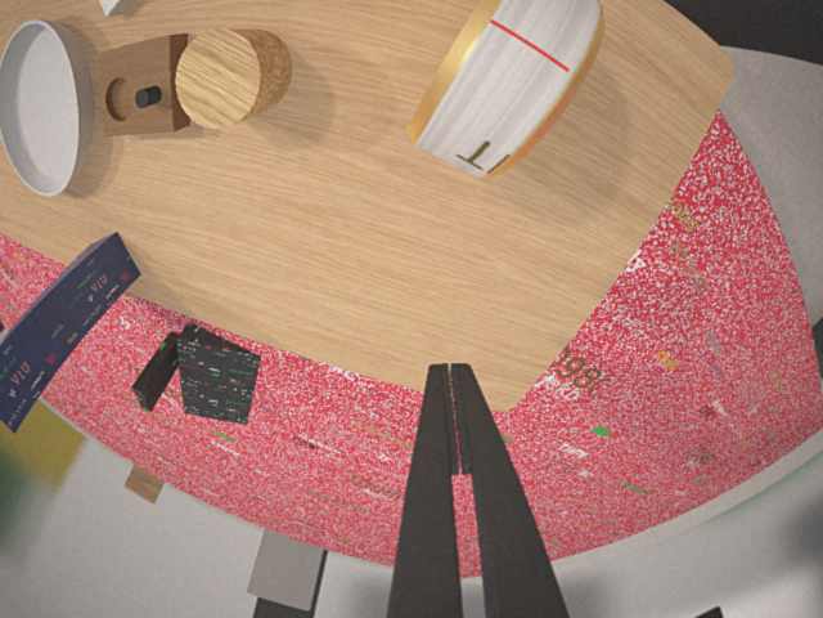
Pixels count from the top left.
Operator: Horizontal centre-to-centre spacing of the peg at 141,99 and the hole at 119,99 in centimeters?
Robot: about 3.3cm
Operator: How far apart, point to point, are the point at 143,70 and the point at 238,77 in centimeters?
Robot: about 8.1cm
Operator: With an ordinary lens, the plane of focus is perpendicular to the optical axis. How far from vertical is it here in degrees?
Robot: about 50°
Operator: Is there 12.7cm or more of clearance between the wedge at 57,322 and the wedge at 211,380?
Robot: no
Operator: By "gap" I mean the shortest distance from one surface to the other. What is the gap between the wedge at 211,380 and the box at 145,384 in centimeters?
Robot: about 0.4cm
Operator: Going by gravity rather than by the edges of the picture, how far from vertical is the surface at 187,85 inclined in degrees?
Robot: about 90°
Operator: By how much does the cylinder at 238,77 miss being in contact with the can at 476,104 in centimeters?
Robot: about 6.9cm
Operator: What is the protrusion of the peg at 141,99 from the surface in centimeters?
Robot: about 1.2cm
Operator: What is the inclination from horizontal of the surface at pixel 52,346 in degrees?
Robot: about 90°
